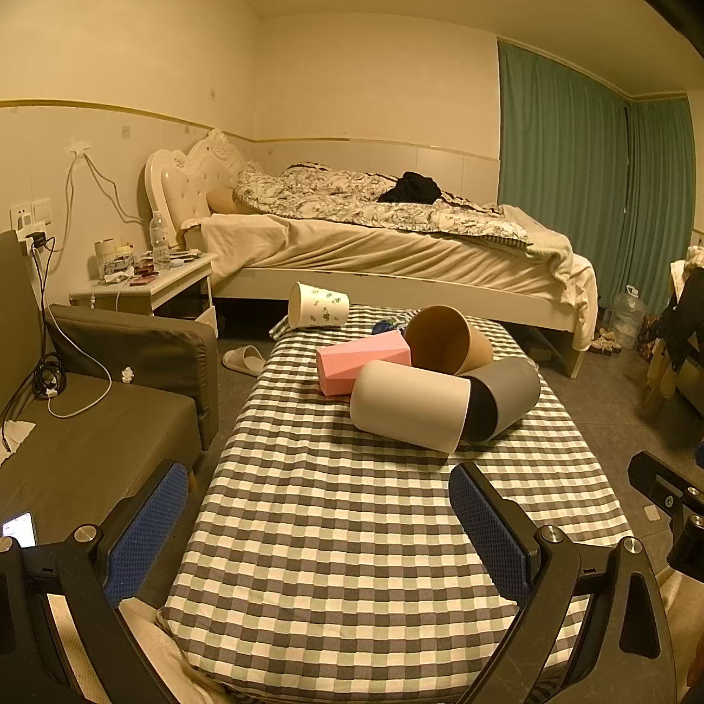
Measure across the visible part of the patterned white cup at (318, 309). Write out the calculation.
Real span: about 5.9 cm
Edge pixels: (314, 327), (323, 289)
Span in pixels = sqrt((323 - 314)^2 + (327 - 289)^2) = 39 px
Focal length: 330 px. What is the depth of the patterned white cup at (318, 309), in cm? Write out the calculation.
Depth = focal length * real span / span in pixels = 330 * 5.9 / 39 = 49.9 cm
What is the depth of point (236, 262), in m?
1.343
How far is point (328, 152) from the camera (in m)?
2.339
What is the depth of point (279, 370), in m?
0.415
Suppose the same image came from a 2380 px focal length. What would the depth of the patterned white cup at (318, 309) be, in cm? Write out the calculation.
Depth = focal length * real span / span in pixels = 2380 * 5.9 / 39 = 360.1 cm
